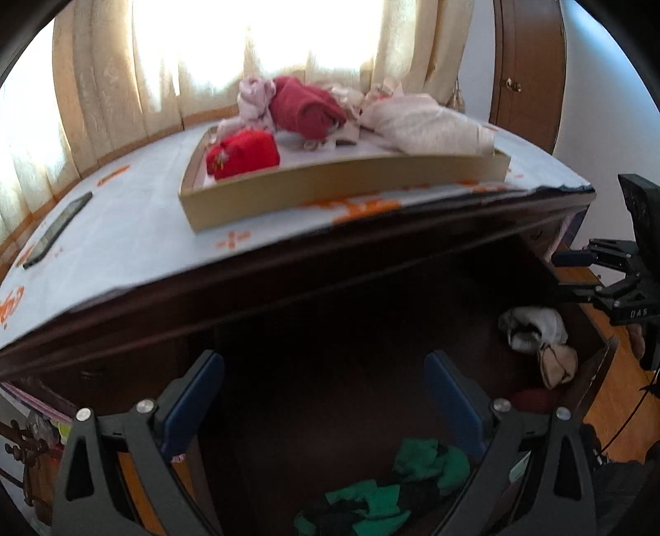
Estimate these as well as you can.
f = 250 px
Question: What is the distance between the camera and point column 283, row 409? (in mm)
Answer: 214 millimeters.

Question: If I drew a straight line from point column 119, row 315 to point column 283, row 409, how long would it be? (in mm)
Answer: Straight line: 164 millimeters.

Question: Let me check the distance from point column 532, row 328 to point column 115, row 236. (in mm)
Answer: roughly 429 millimeters

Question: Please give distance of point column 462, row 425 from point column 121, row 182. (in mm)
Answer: Roughly 451 millimeters.

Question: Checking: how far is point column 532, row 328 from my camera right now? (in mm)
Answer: Its depth is about 211 millimeters.

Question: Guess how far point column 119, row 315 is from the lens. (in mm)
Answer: Around 116 millimeters.

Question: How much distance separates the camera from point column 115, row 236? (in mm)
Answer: Close to 157 millimeters.

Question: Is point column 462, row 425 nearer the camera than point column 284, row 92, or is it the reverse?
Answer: That's point column 462, row 425.

